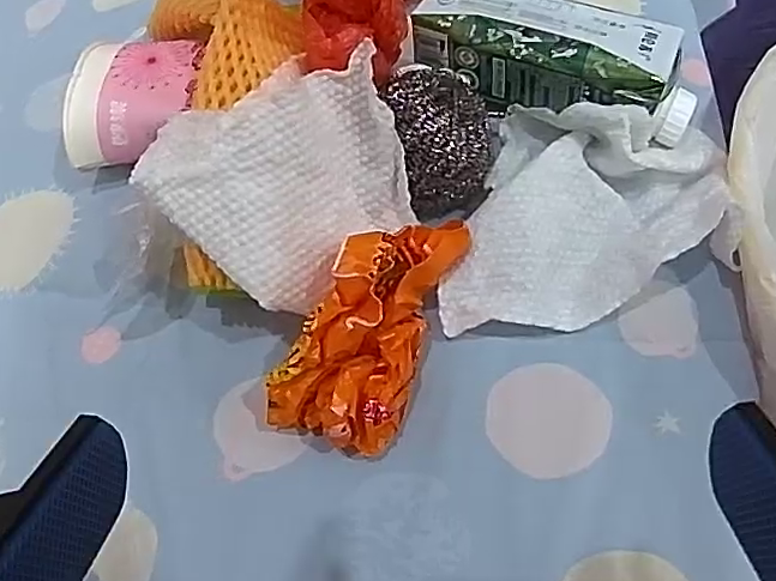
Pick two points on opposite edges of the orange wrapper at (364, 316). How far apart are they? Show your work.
True size ≈ 8.0 cm
Opposite edges: (320, 435), (397, 231)
Size in pixels = √((397 − 320)² + (435 − 231)²) = 218 px
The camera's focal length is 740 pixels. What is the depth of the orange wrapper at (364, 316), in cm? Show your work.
Distance from the camera = focal length × true size / size in pixels = 740 × 8.0 / 218 = 27.2 cm
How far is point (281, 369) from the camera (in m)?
0.261
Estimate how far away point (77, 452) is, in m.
0.093
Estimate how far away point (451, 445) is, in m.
0.268
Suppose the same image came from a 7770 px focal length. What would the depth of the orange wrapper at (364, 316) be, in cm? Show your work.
Distance from the camera = focal length × true size / size in pixels = 7770 × 8.0 / 218 = 285.1 cm
